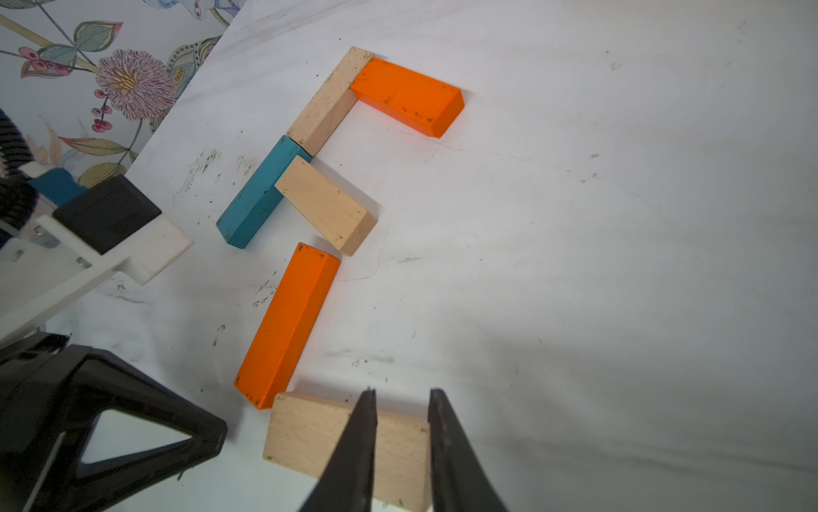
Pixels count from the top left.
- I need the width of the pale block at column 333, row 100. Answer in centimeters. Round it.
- 3 cm
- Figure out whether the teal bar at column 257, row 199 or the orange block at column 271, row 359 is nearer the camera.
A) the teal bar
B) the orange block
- B
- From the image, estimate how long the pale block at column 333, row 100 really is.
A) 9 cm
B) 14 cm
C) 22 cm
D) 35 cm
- A
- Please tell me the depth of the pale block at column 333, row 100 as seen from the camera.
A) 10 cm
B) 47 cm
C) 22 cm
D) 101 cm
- C
